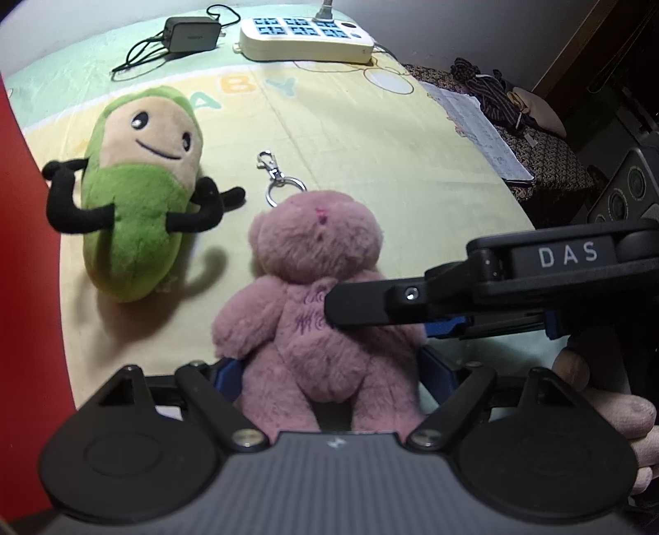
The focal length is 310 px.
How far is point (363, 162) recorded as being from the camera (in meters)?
0.244

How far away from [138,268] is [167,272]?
0.033 meters

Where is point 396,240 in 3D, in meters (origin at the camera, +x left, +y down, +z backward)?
(-0.040, -0.023, -0.216)

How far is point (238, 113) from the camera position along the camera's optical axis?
0.237 m

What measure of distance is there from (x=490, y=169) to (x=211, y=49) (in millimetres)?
366

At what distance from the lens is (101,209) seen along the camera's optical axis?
10.4 centimetres

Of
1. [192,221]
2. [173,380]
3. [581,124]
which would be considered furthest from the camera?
[581,124]

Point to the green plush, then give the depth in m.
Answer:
(140, 194), 0.118 m

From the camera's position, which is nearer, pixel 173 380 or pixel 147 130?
pixel 173 380

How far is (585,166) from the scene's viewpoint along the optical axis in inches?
66.08

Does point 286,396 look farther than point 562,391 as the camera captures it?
Yes

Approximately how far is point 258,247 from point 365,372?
2.91 inches

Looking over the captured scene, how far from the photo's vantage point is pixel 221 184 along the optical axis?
19.9 cm

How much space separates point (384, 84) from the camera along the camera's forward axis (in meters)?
0.322

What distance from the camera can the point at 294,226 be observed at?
133 millimetres

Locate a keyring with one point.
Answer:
(278, 181)

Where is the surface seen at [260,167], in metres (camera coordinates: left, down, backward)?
(0.059, -0.079, -0.214)

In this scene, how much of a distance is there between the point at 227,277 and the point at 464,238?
0.183 m

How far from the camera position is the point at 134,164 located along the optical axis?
0.117 metres

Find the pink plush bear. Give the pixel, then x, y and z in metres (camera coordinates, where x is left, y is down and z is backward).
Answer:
[313, 296], at (0.011, 0.010, -0.133)
